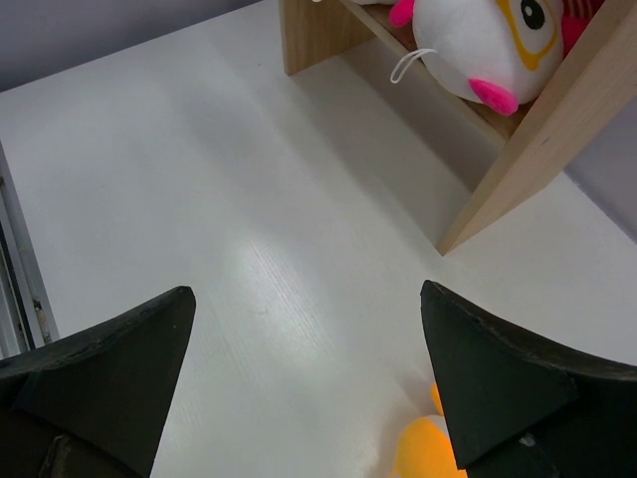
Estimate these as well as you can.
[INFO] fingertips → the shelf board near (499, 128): 258 mm
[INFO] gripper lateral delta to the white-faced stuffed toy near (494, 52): right: 128 mm
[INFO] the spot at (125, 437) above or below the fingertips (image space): below
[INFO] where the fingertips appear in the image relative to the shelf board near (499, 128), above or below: below
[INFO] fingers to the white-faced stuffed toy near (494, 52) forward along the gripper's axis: 196 mm
